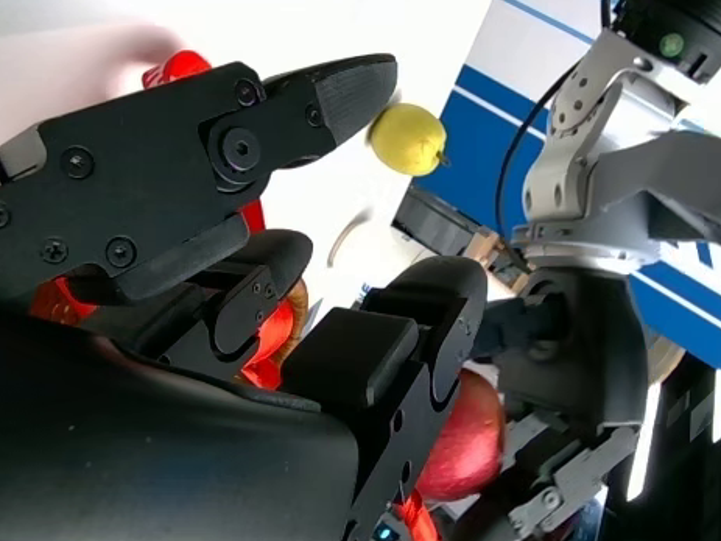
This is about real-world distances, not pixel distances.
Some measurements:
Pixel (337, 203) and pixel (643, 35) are 12.3 inches apart.
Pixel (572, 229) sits 12.5 inches from the camera.
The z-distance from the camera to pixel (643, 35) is 12.4 inches.
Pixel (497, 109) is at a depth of 46.9 inches.
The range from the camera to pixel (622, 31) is 12.7 inches.
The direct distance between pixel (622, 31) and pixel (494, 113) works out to 35.5 inches.
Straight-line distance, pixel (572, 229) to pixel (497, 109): 36.8 inches.
